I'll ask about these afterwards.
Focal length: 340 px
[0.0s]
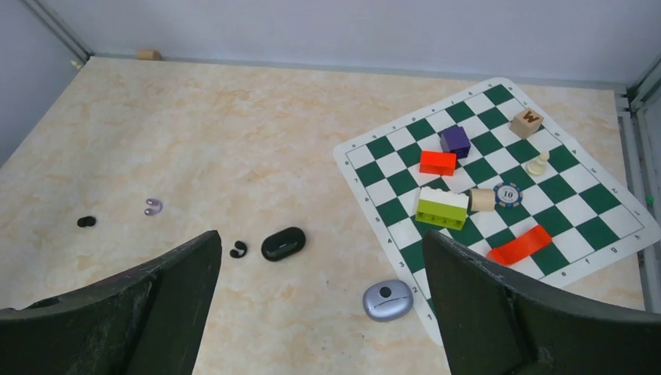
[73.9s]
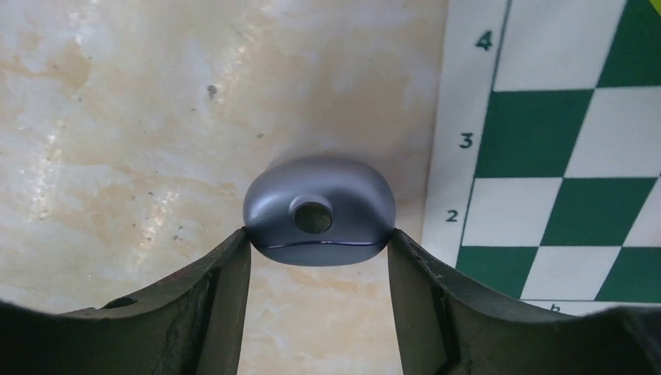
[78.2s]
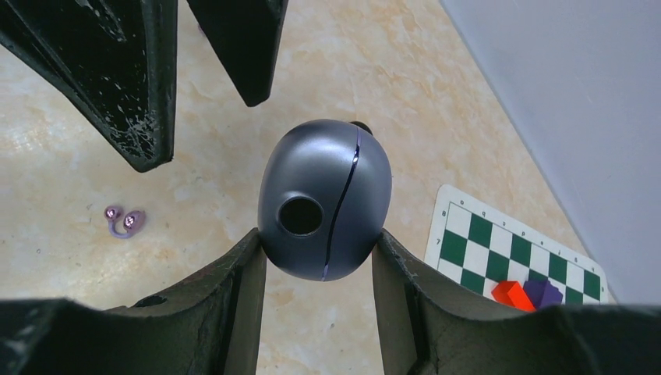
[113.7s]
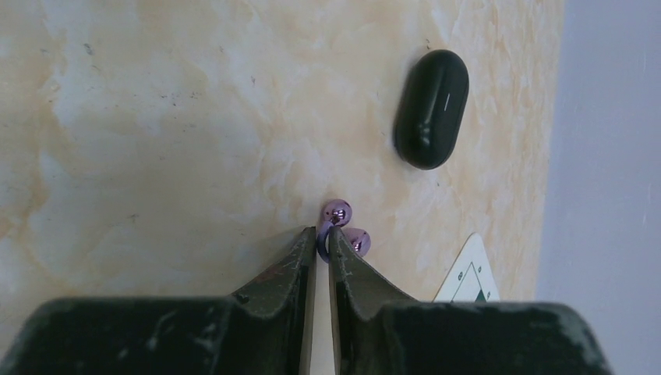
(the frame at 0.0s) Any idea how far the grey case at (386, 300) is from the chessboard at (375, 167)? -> 213 mm
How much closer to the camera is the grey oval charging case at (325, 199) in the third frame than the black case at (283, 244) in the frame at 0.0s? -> 366 mm
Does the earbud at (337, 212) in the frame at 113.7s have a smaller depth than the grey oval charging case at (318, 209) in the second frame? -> No
